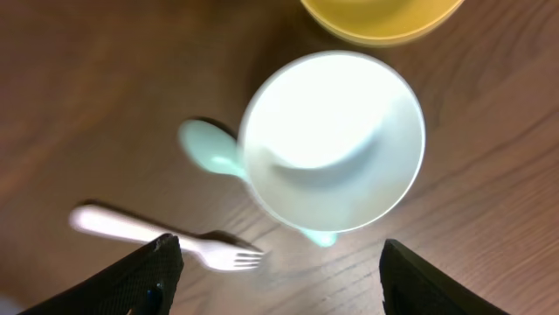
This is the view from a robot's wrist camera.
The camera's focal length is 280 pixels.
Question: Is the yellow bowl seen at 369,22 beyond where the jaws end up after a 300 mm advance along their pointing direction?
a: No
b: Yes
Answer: a

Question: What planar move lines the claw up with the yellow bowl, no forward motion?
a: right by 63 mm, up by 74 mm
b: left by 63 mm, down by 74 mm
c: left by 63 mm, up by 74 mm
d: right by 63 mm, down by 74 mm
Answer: a

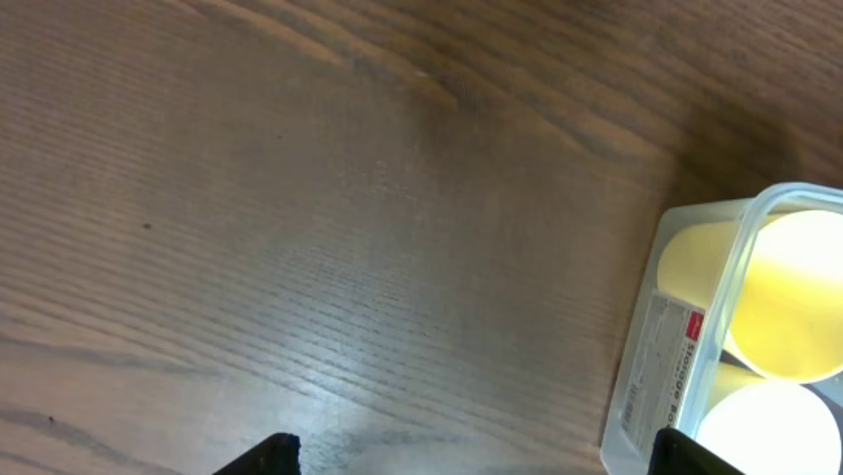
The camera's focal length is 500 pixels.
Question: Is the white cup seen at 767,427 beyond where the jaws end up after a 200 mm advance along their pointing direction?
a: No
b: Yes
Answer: a

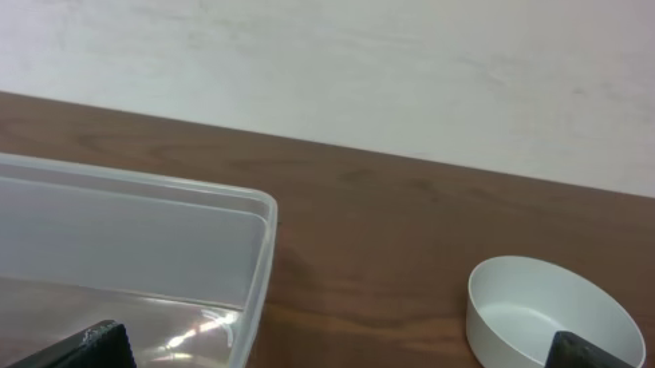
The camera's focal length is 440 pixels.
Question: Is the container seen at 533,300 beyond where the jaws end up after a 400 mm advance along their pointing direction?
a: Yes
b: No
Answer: b

